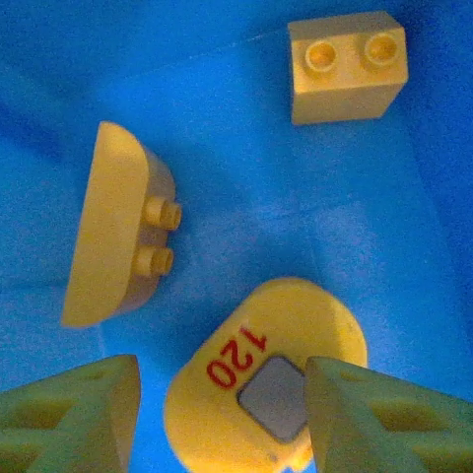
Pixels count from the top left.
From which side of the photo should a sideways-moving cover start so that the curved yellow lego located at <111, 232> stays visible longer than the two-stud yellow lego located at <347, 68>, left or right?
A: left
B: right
B: right
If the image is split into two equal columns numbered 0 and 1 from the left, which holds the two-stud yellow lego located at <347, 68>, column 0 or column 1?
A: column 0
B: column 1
B: column 1
